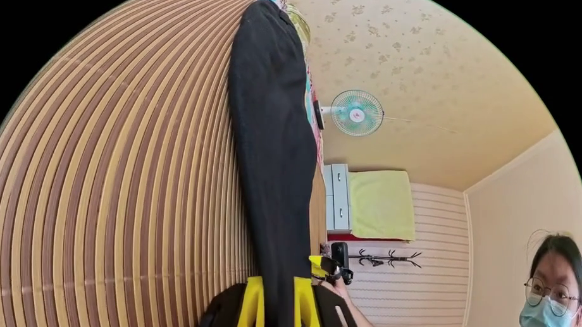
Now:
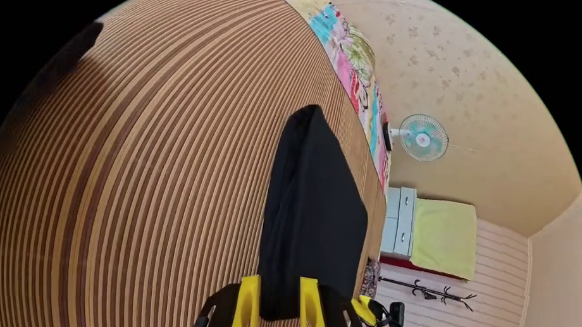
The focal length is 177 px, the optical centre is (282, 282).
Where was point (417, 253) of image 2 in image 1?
[357, 225]
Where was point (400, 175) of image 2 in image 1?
[332, 152]
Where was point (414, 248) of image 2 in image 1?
[353, 221]
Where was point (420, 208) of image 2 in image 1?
[353, 181]
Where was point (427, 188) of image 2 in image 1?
[358, 161]
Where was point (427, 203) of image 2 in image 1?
[359, 176]
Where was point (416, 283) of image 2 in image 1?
[361, 253]
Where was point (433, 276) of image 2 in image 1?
[376, 243]
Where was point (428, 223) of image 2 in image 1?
[364, 195]
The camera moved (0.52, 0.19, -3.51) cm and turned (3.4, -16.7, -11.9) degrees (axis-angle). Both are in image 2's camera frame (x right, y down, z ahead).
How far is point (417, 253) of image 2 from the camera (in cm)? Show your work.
Match in image 1: (357, 225)
Lens distortion: too large to triangulate
Estimated depth ≈ 207.1 cm
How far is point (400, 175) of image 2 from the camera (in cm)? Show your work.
Match in image 1: (332, 152)
Lens distortion: too large to triangulate
Estimated depth ≈ 177.3 cm
